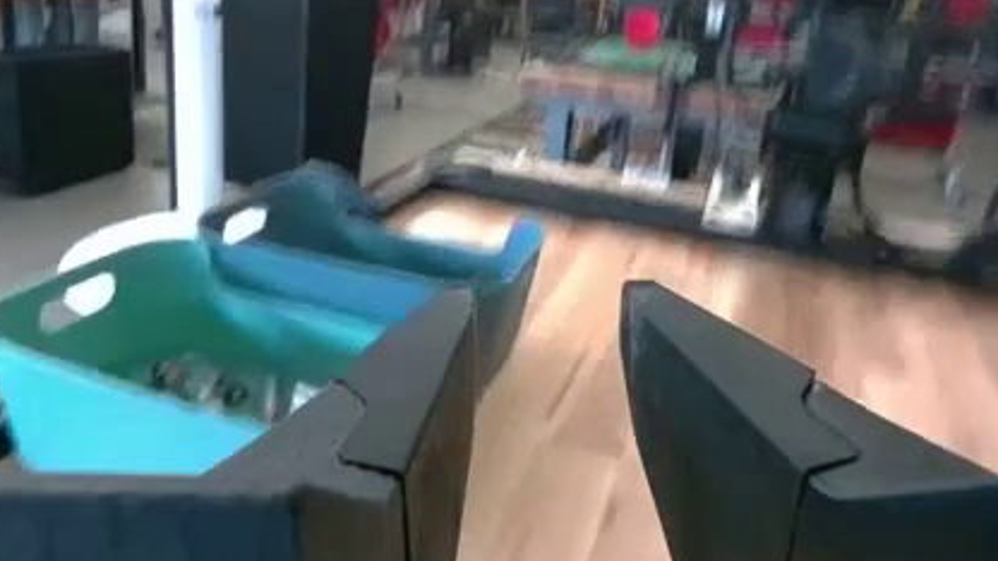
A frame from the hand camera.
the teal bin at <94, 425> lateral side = left
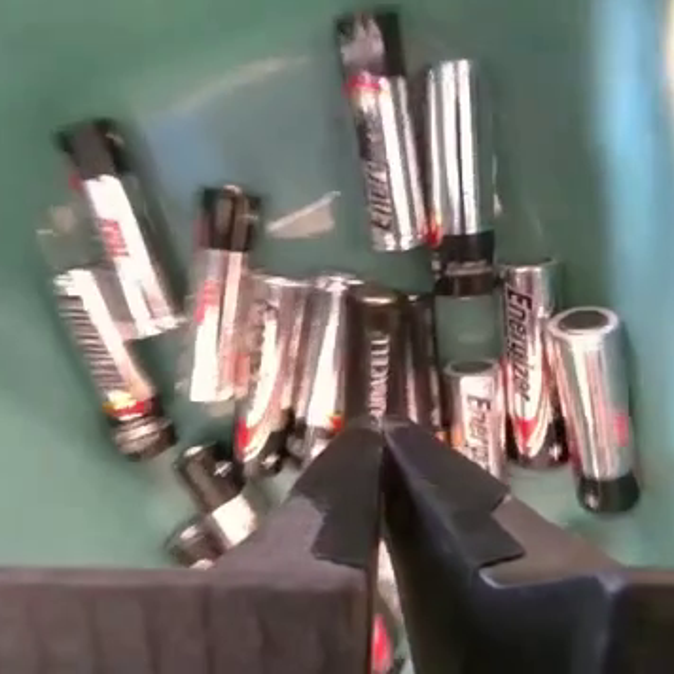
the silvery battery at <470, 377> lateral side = right
